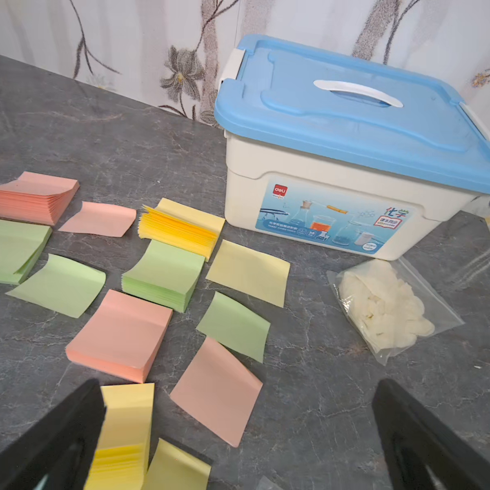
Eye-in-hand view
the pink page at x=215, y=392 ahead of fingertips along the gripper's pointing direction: 126 millimeters.
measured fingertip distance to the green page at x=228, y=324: 241 millimeters.
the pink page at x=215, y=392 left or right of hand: Left.
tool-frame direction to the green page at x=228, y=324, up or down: Down.
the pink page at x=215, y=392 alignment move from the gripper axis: 24 millimeters left, 173 millimeters down.
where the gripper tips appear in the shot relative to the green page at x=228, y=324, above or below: Below.
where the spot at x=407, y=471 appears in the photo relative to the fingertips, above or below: Below.
